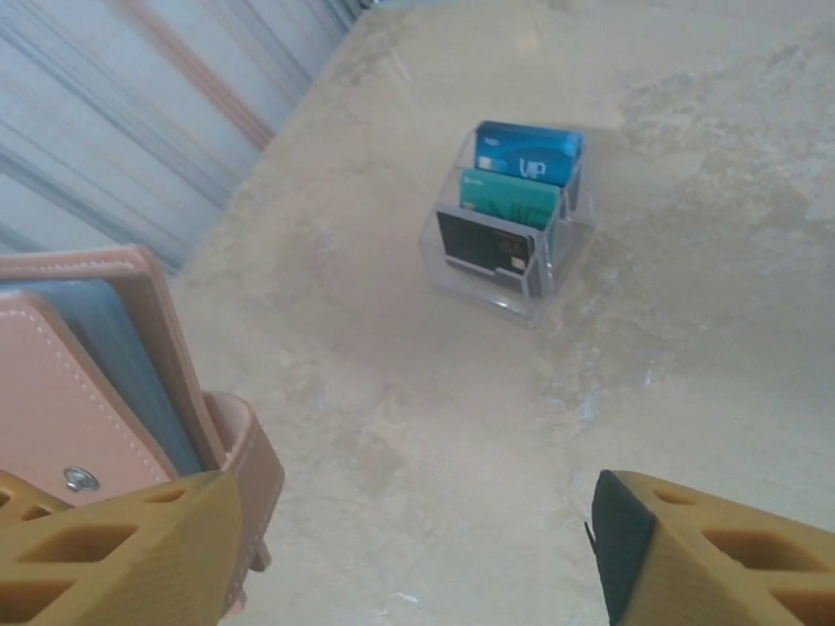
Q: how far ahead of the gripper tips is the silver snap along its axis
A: Approx. 2.4 cm
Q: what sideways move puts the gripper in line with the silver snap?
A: Left by 8.4 cm
